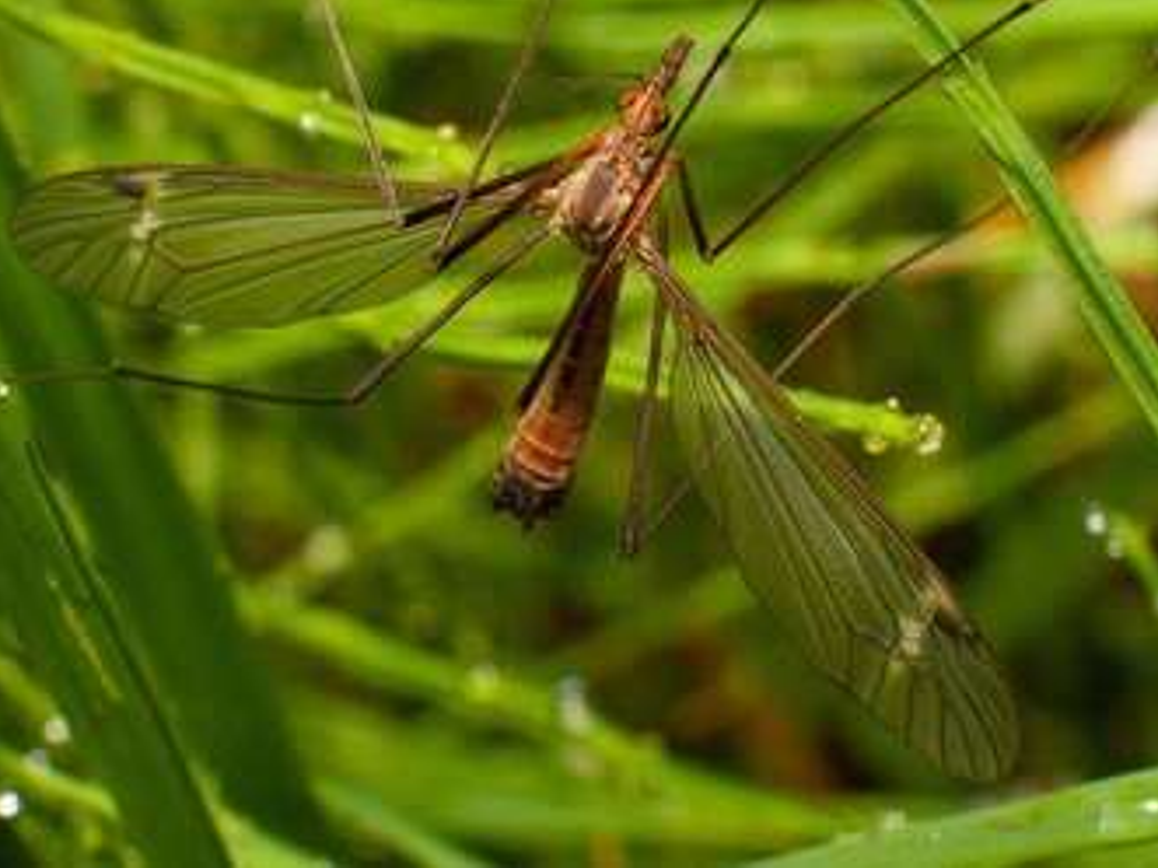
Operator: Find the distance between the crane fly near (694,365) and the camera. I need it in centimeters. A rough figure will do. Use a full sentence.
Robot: Looking through the camera, the crane fly near (694,365) is about 15 centimetres away.
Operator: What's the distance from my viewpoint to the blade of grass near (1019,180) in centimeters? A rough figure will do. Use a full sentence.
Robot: The photo places the blade of grass near (1019,180) at a depth of 13 centimetres.
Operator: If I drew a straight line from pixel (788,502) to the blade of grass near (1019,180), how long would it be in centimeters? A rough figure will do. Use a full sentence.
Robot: The vector from pixel (788,502) to the blade of grass near (1019,180) has a length of 2 centimetres.
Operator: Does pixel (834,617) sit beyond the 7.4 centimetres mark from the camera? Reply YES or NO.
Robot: YES
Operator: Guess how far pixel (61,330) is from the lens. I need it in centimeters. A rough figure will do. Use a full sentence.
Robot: The camera sees pixel (61,330) at a depth of 15 centimetres.
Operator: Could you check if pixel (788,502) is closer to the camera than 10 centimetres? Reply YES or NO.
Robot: NO
